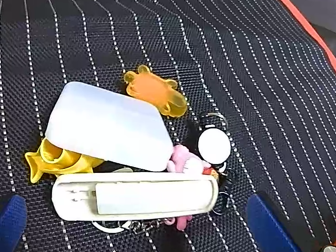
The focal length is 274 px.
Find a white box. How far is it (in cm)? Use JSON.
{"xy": [134, 197], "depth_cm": 11.7}
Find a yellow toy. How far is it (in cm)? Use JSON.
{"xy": [53, 160], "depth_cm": 11.1}
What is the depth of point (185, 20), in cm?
23.2
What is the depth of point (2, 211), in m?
0.09
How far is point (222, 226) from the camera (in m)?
0.14
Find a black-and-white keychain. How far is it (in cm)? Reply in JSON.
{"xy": [213, 145], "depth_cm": 16.0}
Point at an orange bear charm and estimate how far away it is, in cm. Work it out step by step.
Pixel: (155, 89)
Opposite edges: (125, 71), (187, 109)
Apparent size = sqrt((187 - 125)^2 + (109 - 71)^2) = 73 px
True size: about 4.5 cm
Depth = focal length * true size / apparent size = 274 * 4.5 / 73 = 16.9 cm
